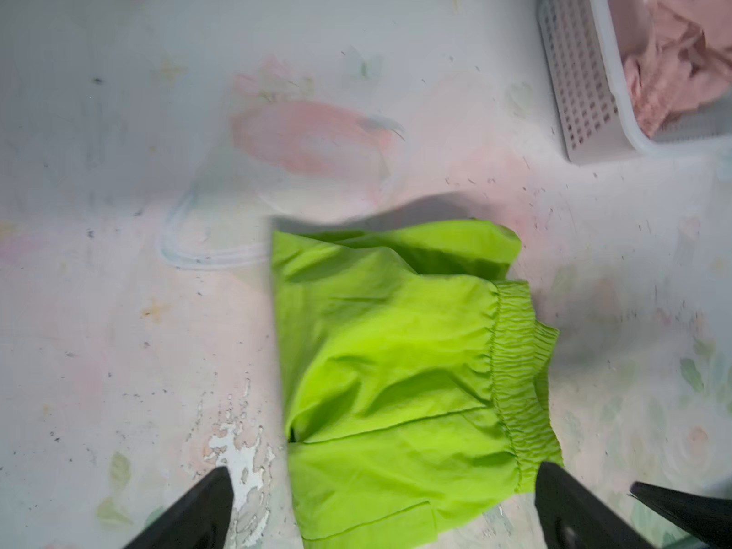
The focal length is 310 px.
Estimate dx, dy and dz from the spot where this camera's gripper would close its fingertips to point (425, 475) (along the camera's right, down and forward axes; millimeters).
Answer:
(47, 100, 157)

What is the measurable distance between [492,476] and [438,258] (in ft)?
0.612

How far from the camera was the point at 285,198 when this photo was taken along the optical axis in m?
0.328

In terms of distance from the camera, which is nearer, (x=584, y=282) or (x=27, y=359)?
(x=27, y=359)

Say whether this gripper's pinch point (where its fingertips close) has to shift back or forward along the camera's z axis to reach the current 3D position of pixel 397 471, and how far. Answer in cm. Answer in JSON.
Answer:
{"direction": "forward", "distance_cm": 15.7}

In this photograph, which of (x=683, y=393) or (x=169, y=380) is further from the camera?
(x=683, y=393)

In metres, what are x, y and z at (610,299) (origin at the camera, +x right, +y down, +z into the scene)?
(0.316, 0.031, 0.377)

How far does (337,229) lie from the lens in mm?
329

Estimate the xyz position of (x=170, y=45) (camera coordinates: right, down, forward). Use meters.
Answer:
(-0.190, -0.208, 0.332)

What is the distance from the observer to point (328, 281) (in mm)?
264

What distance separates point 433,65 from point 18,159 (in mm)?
414

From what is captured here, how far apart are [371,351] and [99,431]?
24.9cm

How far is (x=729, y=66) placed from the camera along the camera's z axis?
34.5cm

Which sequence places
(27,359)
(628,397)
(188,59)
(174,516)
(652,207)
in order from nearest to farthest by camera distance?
1. (174,516)
2. (27,359)
3. (188,59)
4. (628,397)
5. (652,207)

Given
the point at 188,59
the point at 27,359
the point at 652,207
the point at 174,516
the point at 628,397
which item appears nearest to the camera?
the point at 174,516

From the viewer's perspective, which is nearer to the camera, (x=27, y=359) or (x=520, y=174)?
(x=27, y=359)

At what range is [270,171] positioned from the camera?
330 millimetres

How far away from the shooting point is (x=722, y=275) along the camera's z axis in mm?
413

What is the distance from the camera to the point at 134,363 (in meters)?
0.288

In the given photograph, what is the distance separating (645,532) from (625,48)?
51.0cm

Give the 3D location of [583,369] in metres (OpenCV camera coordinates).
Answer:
(0.271, 0.110, 0.359)

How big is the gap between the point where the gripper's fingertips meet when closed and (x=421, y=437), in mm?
179

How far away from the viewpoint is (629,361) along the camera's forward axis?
37.1 centimetres

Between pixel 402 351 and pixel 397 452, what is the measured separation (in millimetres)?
77

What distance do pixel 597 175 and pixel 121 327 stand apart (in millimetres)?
561

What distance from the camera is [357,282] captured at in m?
0.261

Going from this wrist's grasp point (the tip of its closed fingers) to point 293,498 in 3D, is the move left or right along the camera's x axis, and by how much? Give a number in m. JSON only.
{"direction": "left", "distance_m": 0.066}
